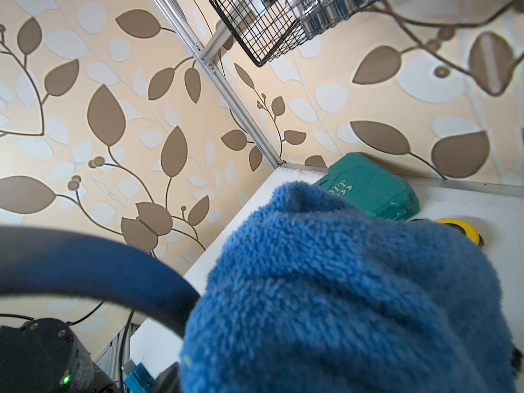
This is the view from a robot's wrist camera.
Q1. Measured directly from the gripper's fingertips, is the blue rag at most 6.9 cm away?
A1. Yes

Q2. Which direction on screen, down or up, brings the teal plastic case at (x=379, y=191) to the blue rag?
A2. down

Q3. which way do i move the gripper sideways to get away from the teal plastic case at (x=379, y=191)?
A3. left

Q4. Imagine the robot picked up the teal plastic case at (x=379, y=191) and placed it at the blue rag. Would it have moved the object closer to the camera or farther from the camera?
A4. closer

